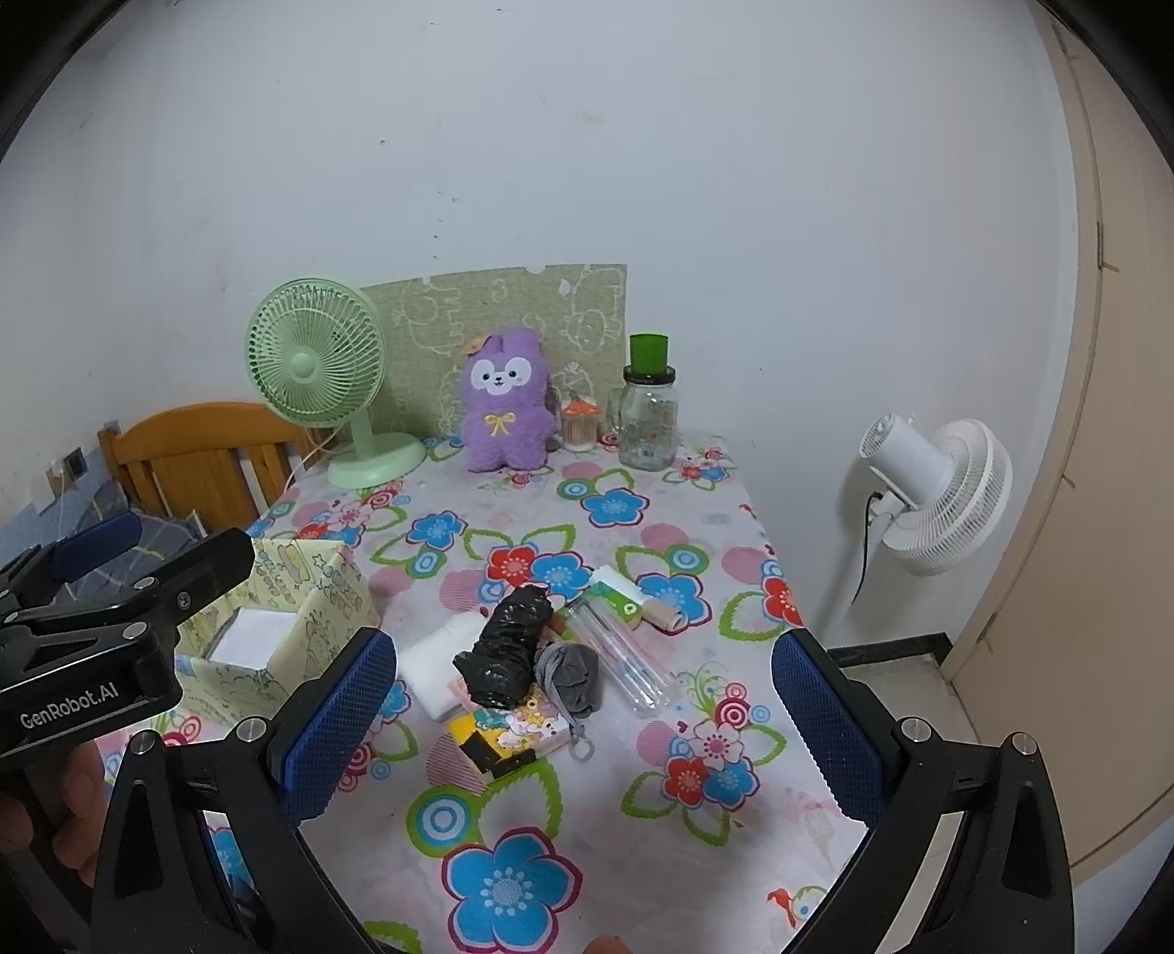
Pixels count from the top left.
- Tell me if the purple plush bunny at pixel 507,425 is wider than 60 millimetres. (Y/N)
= Y
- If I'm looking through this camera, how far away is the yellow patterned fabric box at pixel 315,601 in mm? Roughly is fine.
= 290
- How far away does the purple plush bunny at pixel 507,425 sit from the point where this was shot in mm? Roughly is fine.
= 626
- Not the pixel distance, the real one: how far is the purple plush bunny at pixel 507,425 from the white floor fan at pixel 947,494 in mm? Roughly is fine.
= 694
